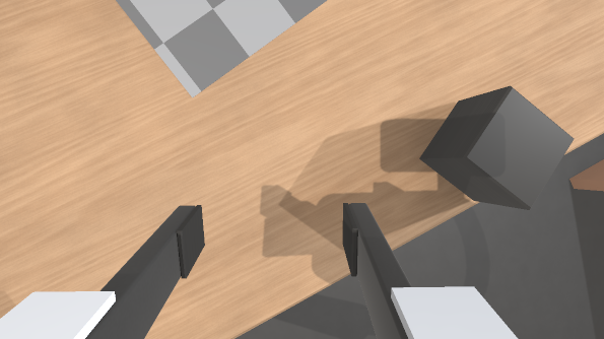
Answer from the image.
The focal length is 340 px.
1. Sideways move to line up with the block, please.
A: 10.7 centimetres left B: 10.7 centimetres right
B
2. Robot self-check: advance 3.3 centimetres in gripper direction; still short of the block?
A: Yes B: No
A
